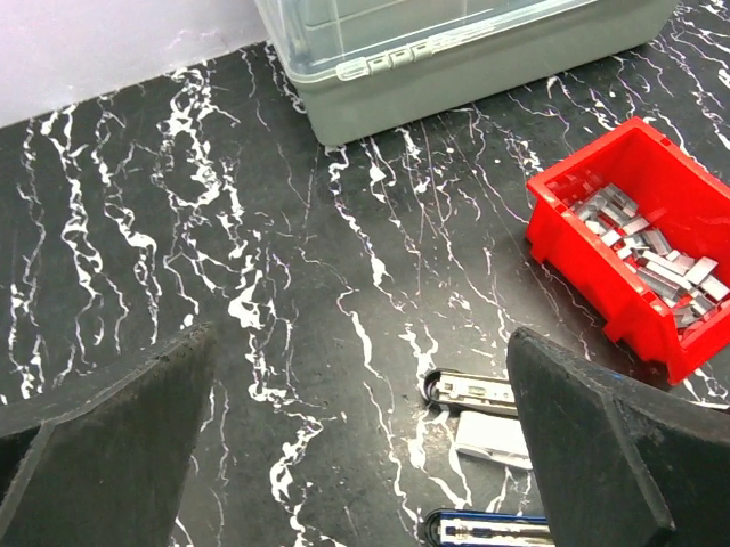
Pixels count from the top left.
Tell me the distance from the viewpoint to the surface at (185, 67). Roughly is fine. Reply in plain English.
The distance between the camera and the surface at (185, 67) comes out to 60 cm.
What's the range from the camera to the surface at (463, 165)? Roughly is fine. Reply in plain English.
From the viewpoint of this photo, the surface at (463, 165) is 50 cm away.
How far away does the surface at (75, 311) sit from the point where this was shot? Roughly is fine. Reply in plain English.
The surface at (75, 311) lies at roughly 46 cm from the camera.
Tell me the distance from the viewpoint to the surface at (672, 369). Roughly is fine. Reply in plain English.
The surface at (672, 369) appears at a camera distance of 35 cm.
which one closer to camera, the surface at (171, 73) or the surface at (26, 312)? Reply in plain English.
Weighing the surface at (171, 73) against the surface at (26, 312) for camera distance, the nearer is the surface at (26, 312).
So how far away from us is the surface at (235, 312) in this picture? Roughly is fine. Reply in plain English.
The range from the camera to the surface at (235, 312) is 44 cm.
